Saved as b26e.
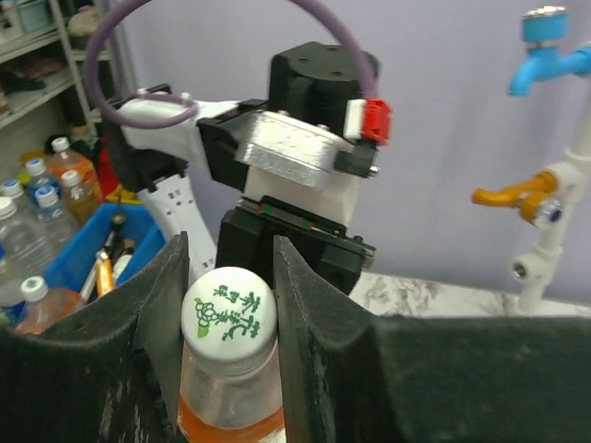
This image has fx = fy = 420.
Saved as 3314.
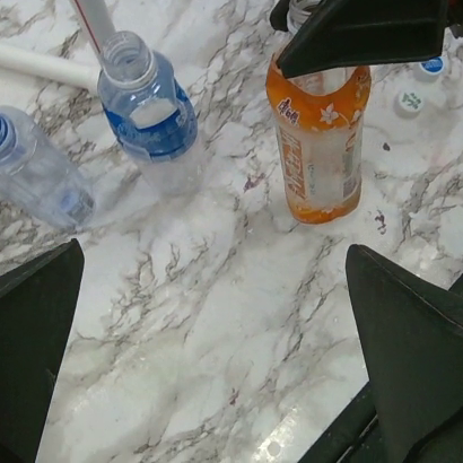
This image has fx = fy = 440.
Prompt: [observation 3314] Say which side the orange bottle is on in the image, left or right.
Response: right

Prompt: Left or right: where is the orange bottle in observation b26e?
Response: left

